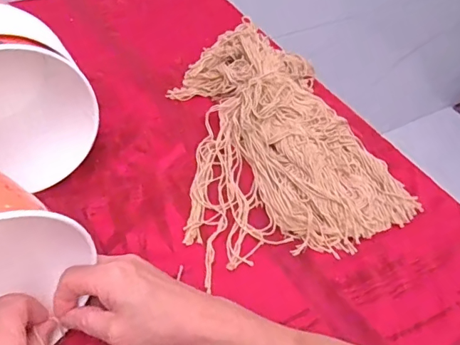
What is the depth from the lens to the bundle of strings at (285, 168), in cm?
56.6
